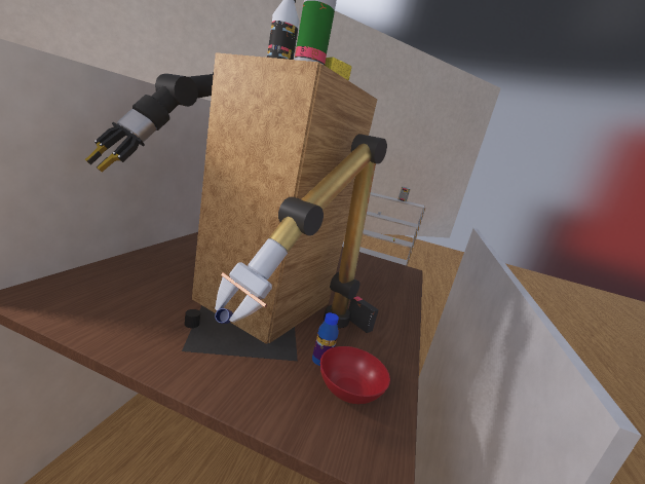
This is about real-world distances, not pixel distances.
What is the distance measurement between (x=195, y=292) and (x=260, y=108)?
0.515 meters

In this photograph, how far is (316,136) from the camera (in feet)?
2.152

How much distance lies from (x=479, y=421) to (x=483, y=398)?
0.052 metres

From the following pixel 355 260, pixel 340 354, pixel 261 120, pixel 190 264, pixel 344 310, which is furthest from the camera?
pixel 190 264

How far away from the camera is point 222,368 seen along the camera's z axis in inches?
26.11

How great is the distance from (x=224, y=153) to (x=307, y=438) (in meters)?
0.611

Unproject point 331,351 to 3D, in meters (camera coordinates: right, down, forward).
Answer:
(0.019, 0.247, 0.714)

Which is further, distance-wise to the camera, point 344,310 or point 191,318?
point 344,310

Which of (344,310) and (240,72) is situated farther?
(344,310)

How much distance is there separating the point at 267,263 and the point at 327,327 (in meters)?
0.245

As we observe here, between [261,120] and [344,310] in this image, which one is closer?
[261,120]

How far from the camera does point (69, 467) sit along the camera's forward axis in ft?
3.348

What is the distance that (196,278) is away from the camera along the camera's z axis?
0.861m

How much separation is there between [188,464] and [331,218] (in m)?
1.004

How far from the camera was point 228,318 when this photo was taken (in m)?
0.535

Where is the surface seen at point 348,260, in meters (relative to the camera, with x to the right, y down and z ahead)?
(0.069, 0.049, 0.844)

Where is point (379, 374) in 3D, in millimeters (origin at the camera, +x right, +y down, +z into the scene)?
(124, 290, 695)

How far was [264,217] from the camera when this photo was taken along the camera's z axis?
709 mm

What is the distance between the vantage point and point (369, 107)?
819mm

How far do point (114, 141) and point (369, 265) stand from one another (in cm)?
105.4

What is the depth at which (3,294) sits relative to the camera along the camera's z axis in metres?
0.739

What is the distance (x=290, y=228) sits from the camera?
0.571 metres

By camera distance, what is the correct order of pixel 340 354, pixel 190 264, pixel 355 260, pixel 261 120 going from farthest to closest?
1. pixel 190 264
2. pixel 355 260
3. pixel 340 354
4. pixel 261 120
